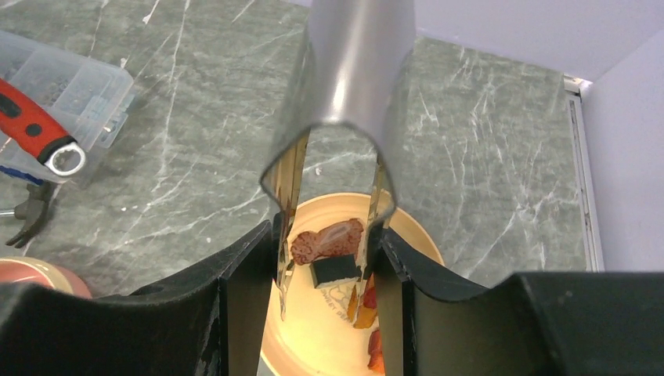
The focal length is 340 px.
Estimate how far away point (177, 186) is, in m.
0.37
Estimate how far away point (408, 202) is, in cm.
40.0
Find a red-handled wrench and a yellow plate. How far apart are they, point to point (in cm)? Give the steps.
Red-handled wrench: pixel (28, 124), depth: about 30.4 cm
Yellow plate: pixel (314, 345), depth: about 32.4 cm
Difference in the image plane: about 33.1 cm
Depth difference = 32.4 - 30.4 = 2.0 cm
Distance = sqrt(difference in the image plane^2 + depth difference^2) = sqrt(33.1^2 + 2.0^2) = 33.2 cm
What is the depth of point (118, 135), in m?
0.38
